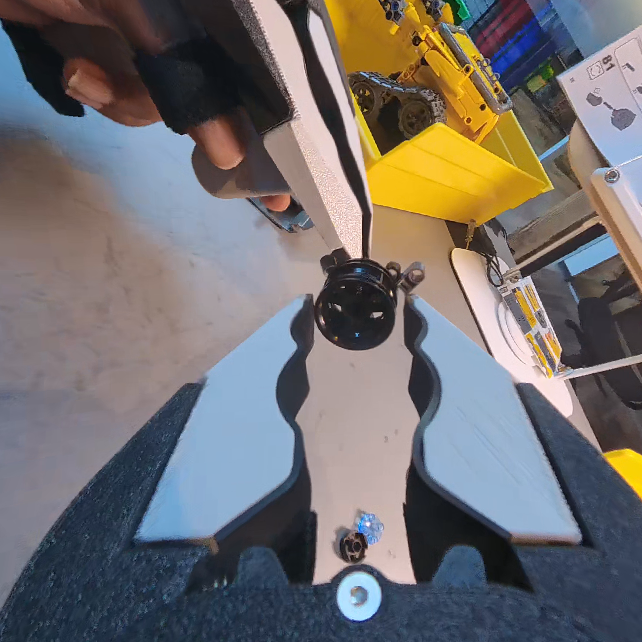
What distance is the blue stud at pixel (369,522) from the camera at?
around 216 mm
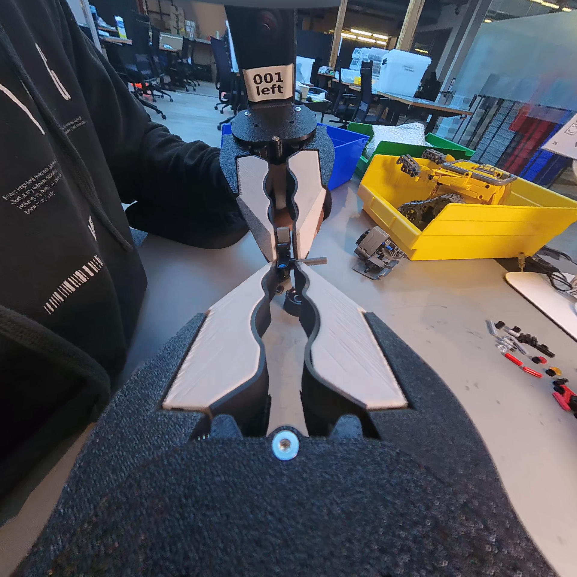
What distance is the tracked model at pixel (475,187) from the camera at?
around 380 mm
